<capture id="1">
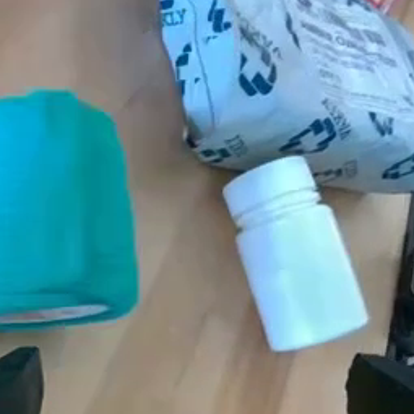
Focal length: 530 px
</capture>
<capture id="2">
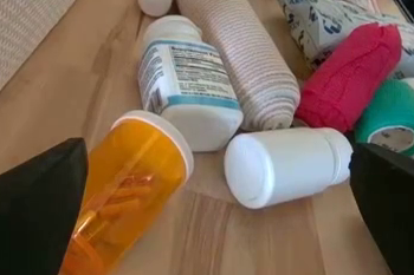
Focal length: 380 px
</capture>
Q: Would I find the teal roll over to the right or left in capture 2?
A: Right
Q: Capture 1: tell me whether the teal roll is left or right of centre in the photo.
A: Left
